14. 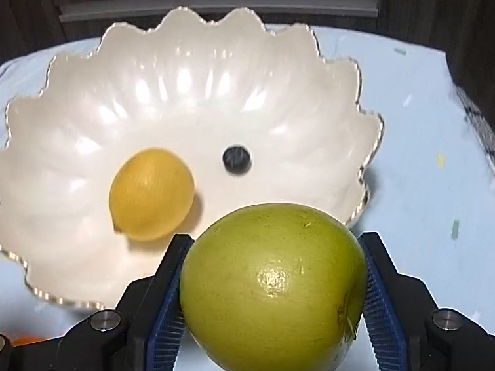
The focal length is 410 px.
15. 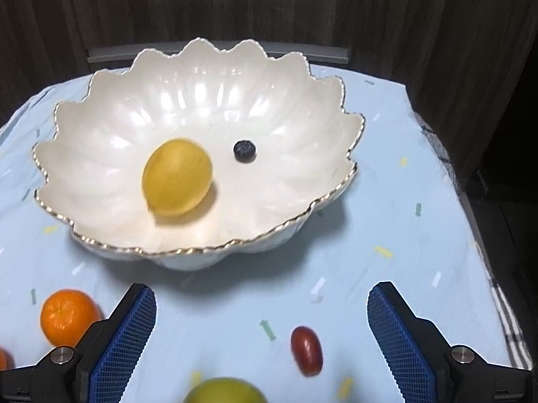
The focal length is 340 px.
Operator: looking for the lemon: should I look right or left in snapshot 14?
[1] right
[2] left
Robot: [2]
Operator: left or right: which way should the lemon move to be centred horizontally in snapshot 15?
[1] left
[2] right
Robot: [2]
